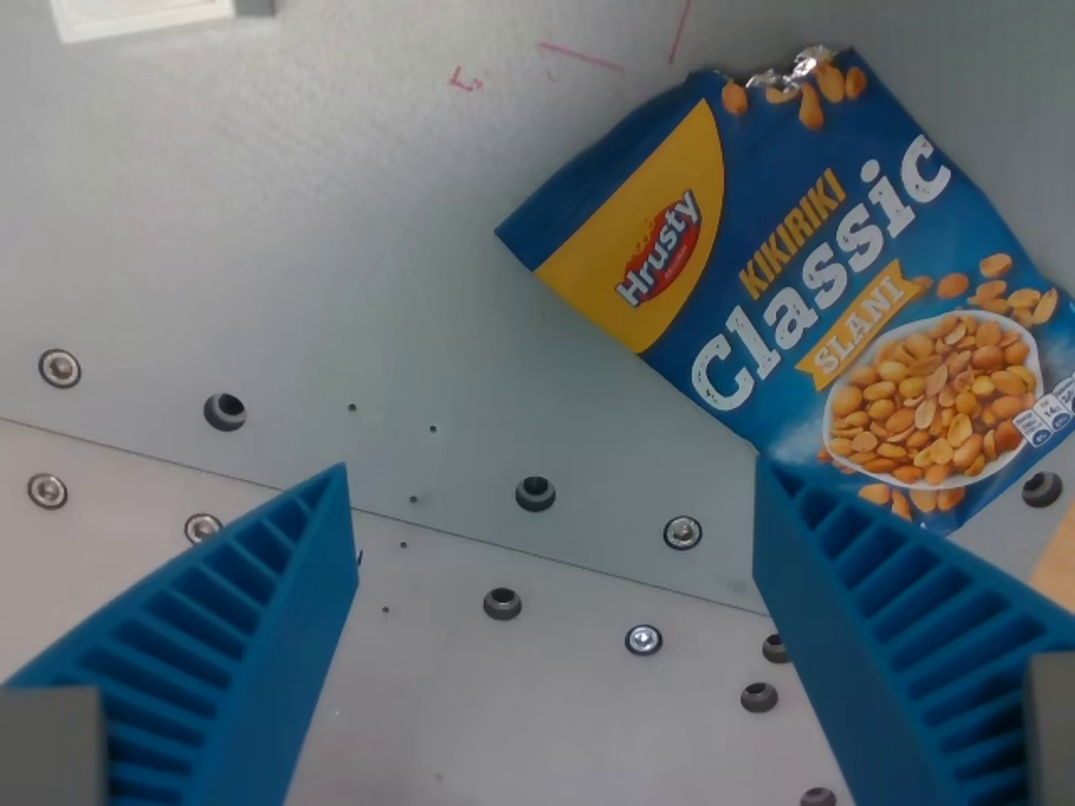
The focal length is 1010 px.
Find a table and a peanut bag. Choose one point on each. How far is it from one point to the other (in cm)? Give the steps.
Table: pixel (301, 220), depth ≈ 40.8 cm
Peanut bag: pixel (822, 286), depth ≈ 38.0 cm
Gap in the image plane ≈ 20.3 cm
Depth gap = 40.8 - 38.0 = 2.8 cm
Distance = √(gap in the image plane² + depth gap²) = √(20.3² + 2.8²) = 20.5 cm
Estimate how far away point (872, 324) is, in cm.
38.5
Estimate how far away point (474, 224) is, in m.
0.408
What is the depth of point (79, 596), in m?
0.479
